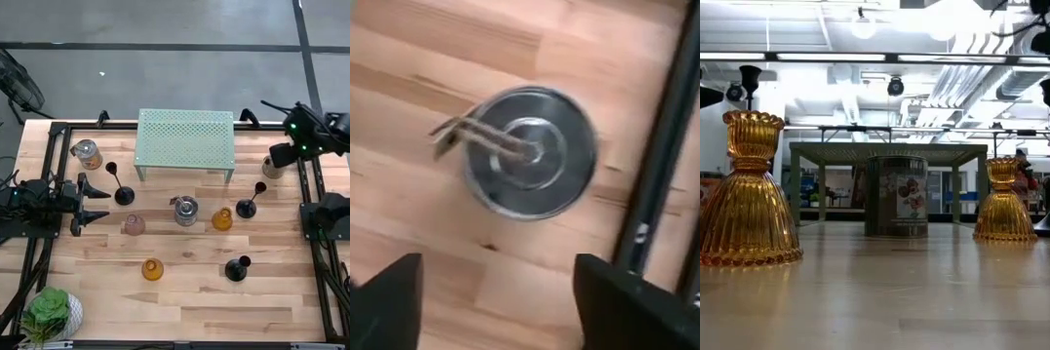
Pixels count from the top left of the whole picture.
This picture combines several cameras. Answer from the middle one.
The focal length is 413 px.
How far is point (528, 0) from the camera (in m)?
0.325
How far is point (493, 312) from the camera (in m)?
0.333
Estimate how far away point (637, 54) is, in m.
0.329
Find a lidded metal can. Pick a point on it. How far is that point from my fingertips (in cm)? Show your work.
Where the fingertips would meet: at (512, 270), depth ≈ 10.9 cm
Lidded metal can: at (532, 165), depth ≈ 23.4 cm
Forward = object depth − fingertip depth = 23.4 − 10.9 = 12.5 cm
Right of the fingertips ≈ 2.3 cm
Down from the fingertips ≈ -3.8 cm
Distance = √(forward² + right² + down²) = √(12.5² + 2.3² + (-3.8)²) = 13.3 cm
